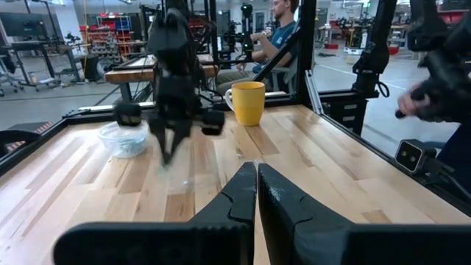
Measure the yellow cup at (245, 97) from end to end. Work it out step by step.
Actual span ≈ 11.5 cm
Edge pixels: (245, 82), (245, 125)
Apparent span = 125 - 82 = 43 px
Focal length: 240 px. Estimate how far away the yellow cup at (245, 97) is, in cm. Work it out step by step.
Distance = focal length × actual span / apparent span = 240 × 11.5 / 43 = 64.2 cm
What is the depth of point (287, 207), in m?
0.067
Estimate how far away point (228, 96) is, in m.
0.683
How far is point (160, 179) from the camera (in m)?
0.425
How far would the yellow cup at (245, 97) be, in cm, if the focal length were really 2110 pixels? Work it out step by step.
Distance = focal length × actual span / apparent span = 2110 × 11.5 / 43 = 564.3 cm
